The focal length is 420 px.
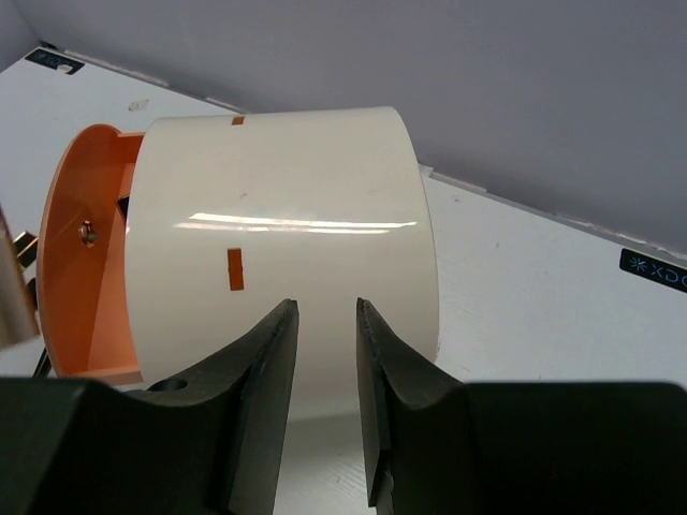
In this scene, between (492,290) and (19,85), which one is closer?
(492,290)

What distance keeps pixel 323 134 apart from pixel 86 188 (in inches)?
6.25

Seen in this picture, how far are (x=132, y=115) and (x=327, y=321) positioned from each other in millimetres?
580

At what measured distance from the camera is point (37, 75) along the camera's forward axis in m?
0.693

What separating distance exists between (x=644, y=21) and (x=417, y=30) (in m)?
0.208

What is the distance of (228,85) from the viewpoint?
64.7cm

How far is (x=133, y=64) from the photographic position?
0.706m

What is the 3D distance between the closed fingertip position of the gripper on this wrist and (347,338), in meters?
0.088

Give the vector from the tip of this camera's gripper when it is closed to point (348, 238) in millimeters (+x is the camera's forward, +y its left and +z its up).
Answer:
(78, -9, 30)

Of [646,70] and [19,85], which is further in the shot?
[19,85]

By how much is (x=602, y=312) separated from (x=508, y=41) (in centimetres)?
30.9

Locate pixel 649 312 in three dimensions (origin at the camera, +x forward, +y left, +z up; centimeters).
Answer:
(46.6, -34.3, -5.5)

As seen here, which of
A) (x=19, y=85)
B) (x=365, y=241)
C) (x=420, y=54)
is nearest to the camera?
(x=365, y=241)

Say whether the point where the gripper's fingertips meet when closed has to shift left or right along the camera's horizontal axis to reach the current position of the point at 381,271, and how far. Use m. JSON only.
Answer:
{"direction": "right", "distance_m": 0.027}

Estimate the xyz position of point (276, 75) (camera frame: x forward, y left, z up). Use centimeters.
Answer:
(59.0, 9.5, 26.6)

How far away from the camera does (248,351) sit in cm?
9.7

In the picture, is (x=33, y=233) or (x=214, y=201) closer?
(x=214, y=201)

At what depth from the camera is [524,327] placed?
1.499 ft

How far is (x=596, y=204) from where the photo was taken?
52.6 cm

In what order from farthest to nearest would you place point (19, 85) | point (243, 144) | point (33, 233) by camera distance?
point (19, 85) > point (33, 233) > point (243, 144)

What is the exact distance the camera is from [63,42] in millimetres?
743

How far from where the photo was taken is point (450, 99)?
0.501 metres

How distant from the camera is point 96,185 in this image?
0.284 metres

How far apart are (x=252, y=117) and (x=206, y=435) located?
0.261 metres

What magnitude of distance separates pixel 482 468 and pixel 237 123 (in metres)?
0.273

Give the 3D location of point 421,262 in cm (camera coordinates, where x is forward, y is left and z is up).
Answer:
(23.0, -4.2, 0.1)

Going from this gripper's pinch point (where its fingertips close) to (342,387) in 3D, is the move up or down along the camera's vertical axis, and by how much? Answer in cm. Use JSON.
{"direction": "down", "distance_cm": 5.8}
